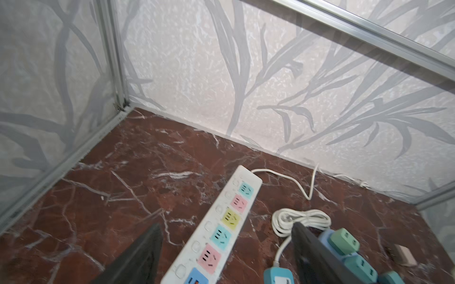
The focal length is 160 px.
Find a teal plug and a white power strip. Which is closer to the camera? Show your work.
Teal plug: at (278, 272), depth ≈ 31.4 cm
White power strip: at (196, 267), depth ≈ 28.4 cm
Compare the depths: 28.4 < 31.4
Closer to the camera: white power strip
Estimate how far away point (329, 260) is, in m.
0.064
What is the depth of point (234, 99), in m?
0.517
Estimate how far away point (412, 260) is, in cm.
42.8
